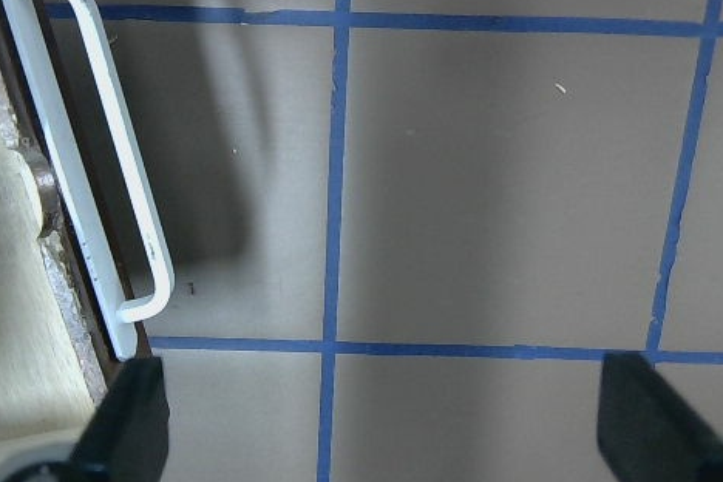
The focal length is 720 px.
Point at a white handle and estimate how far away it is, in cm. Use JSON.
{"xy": [122, 314], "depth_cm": 35.2}
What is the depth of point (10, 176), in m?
0.404
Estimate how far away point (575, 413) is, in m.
0.550
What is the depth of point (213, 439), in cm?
55.9
